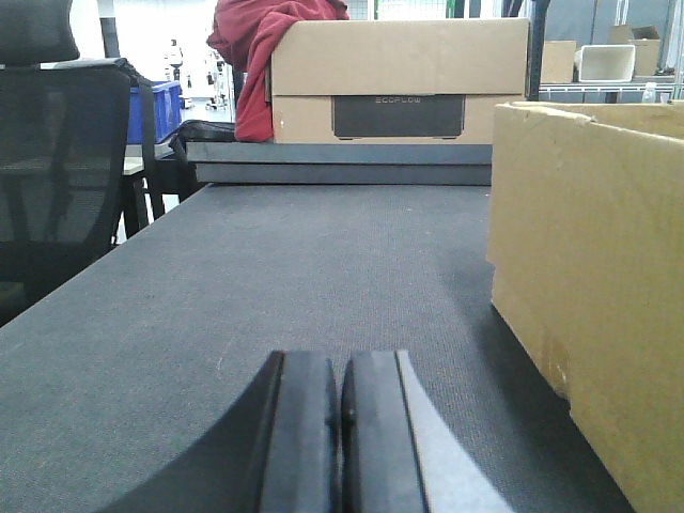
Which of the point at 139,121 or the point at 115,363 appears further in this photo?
the point at 139,121

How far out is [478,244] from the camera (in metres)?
0.671

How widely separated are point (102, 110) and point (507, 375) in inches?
36.55

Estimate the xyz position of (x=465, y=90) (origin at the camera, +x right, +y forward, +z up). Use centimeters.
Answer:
(23.7, 92.5, 25.1)

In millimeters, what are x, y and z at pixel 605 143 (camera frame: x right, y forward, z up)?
(143, 277, 47)

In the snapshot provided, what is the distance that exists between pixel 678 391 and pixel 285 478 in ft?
0.741

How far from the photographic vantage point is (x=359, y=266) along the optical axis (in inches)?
23.91

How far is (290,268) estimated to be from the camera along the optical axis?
60.7 cm

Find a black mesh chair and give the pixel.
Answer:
(64, 161)

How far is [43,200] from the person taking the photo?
41.28 inches

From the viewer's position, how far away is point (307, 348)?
438 millimetres

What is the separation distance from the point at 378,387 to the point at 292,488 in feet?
0.090

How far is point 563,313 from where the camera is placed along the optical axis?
1.127ft

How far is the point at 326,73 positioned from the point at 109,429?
28.38 inches

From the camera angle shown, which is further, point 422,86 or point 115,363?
point 422,86

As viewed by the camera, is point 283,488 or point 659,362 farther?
point 659,362

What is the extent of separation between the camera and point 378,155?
3.091 feet

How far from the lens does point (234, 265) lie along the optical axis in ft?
2.023
